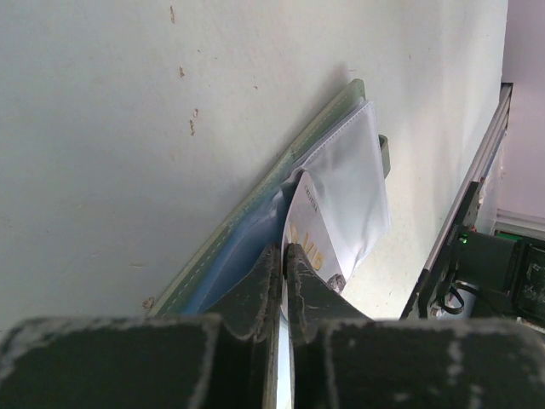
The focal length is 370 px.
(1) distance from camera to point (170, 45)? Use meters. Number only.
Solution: 0.101
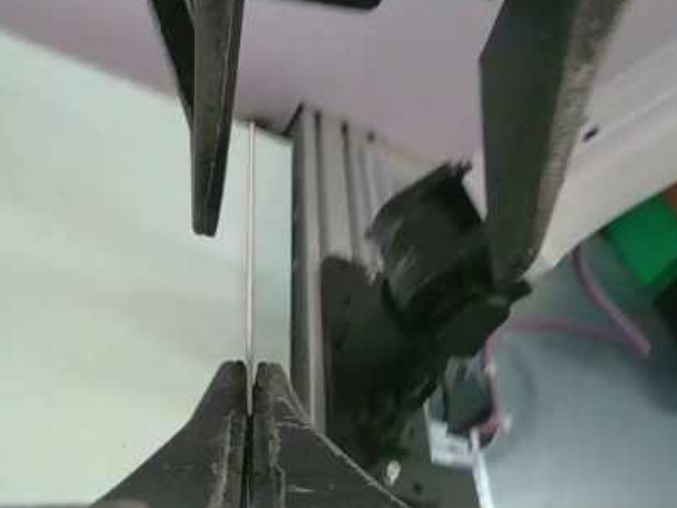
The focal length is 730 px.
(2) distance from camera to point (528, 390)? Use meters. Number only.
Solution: 0.581
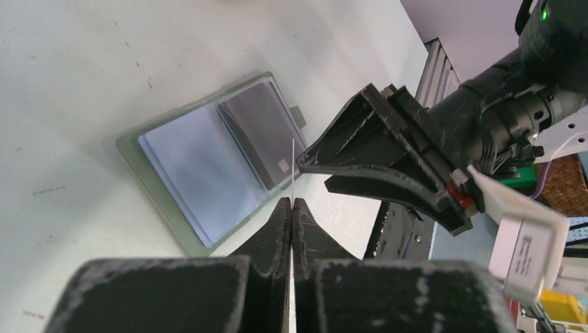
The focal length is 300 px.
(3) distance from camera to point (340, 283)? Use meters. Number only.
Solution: 0.032
